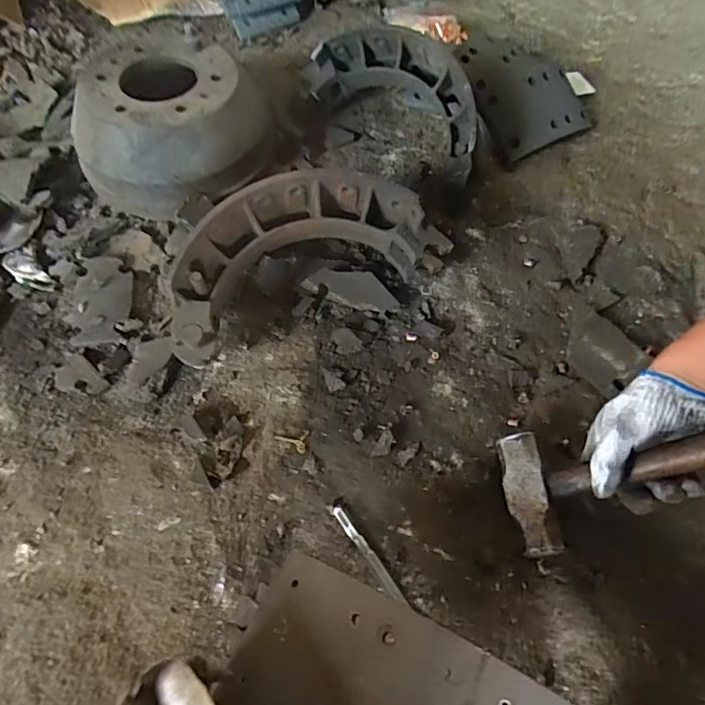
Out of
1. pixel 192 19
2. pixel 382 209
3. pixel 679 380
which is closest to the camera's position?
pixel 679 380

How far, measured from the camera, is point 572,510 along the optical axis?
0.542 metres

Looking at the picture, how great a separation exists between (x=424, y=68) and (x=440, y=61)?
1.55 inches

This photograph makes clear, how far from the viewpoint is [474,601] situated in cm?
51.2

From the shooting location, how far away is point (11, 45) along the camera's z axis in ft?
3.508

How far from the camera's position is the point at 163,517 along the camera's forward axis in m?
0.551

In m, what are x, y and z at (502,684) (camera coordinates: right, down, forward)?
(0.104, 0.230, 0.349)

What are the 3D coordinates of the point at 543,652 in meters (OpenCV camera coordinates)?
(0.188, 0.294, 0.494)

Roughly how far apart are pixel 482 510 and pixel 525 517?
5.3 centimetres

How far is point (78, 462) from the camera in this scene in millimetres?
588

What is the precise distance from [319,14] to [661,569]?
52.11 inches

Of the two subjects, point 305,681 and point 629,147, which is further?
point 629,147

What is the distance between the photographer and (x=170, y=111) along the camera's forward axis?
709 mm

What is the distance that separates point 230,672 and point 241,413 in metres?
0.292

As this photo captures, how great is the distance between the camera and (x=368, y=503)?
555mm

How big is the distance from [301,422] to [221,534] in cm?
15.1

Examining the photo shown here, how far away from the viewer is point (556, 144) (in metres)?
0.847

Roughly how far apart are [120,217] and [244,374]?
0.366m

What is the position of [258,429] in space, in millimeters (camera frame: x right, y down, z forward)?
(-114, 93, 610)

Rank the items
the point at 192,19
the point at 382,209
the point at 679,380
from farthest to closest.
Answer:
the point at 192,19
the point at 382,209
the point at 679,380

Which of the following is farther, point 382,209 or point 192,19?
point 192,19

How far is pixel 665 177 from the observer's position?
839 mm

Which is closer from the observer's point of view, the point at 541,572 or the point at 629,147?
the point at 541,572
